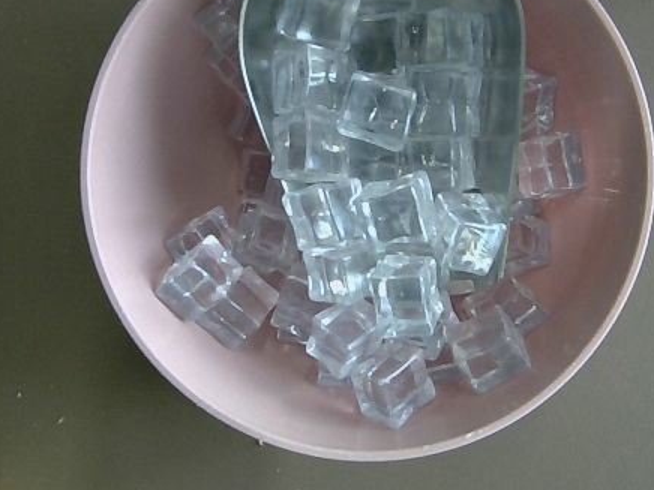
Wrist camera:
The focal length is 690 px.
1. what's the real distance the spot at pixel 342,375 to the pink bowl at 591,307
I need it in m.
0.095 meters
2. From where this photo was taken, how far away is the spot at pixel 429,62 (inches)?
9.6 inches
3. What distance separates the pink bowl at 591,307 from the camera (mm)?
249 millimeters
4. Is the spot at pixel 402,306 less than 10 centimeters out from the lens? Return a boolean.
false
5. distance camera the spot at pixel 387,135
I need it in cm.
24.5 centimeters
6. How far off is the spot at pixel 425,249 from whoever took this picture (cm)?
24.7 centimeters
